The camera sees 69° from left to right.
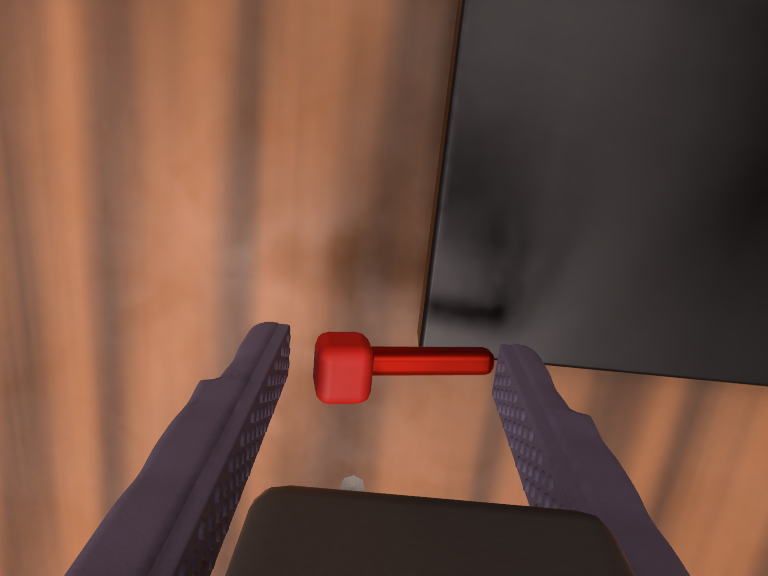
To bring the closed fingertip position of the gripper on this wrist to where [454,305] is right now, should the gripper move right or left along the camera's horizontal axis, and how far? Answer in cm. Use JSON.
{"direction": "right", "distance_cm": 2.1}

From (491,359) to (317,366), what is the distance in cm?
5.4

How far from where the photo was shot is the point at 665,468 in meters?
0.231

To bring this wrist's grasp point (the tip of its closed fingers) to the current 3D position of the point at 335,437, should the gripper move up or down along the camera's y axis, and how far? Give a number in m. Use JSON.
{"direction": "down", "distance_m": 0.040}

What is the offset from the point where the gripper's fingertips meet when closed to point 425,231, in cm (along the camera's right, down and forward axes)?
(1.2, -4.2, 3.4)

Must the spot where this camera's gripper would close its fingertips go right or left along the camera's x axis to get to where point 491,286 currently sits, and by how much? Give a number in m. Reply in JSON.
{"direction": "right", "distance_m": 0.034}

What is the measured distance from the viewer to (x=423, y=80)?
0.609 feet

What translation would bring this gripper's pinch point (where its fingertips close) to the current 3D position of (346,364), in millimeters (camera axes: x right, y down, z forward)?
(-13, -1, -15)

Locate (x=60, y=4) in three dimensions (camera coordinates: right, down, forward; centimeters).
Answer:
(-10.5, -9.2, 18.1)

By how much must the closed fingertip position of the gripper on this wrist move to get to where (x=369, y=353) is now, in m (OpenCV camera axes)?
(-0.007, -0.003, -0.013)

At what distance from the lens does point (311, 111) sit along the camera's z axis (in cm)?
18.9

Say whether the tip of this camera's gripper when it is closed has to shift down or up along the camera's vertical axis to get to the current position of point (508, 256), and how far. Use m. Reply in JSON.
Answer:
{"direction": "up", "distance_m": 0.032}

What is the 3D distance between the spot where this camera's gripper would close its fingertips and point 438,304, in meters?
0.033

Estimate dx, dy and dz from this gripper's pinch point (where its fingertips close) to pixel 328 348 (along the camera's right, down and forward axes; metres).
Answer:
(-0.018, -0.005, -0.015)

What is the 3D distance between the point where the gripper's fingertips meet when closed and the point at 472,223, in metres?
0.052

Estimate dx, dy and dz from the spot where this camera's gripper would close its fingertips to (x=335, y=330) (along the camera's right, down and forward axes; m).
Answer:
(-0.021, -0.005, 0.047)

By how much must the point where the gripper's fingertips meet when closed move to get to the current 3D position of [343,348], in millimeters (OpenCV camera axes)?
(-14, -5, -15)

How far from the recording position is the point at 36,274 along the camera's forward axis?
0.689 ft
